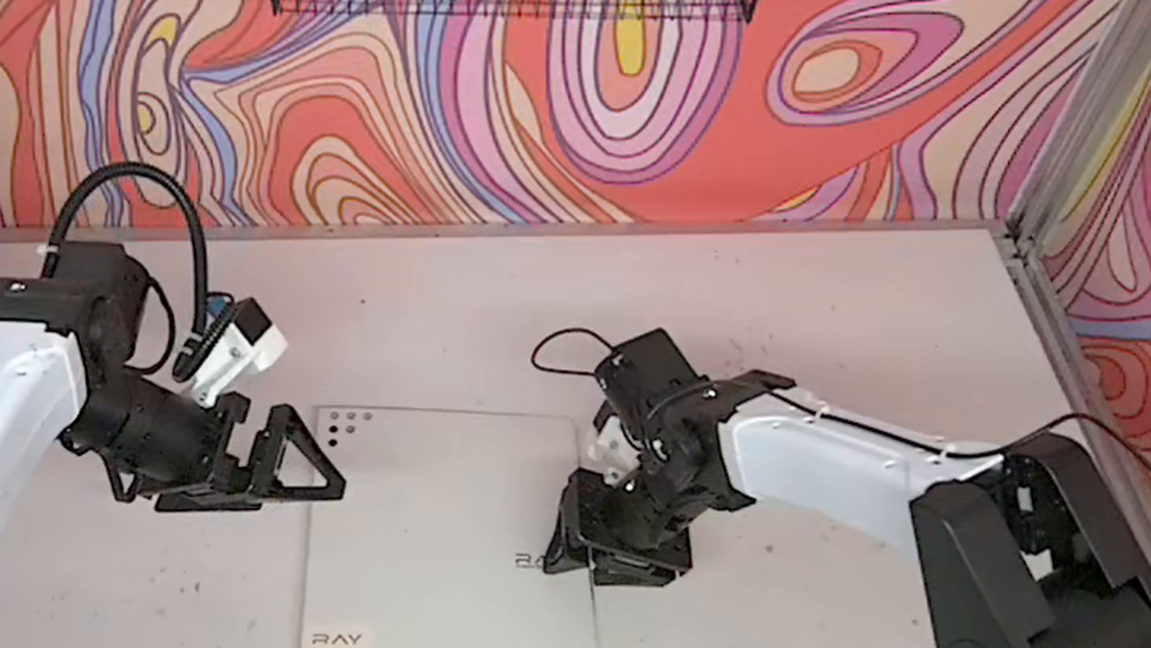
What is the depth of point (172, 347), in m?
0.784
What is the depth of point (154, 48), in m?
1.114
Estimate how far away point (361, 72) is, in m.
1.132
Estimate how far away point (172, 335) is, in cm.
78.9
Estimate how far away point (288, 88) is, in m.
1.143
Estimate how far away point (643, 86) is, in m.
1.154
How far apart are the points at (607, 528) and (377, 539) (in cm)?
20.7
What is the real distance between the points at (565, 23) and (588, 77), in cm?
6.5
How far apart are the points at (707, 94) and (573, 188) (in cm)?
17.1
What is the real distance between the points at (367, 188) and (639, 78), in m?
0.305
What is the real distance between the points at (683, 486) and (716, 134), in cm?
52.4
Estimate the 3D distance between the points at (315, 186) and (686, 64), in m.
0.401
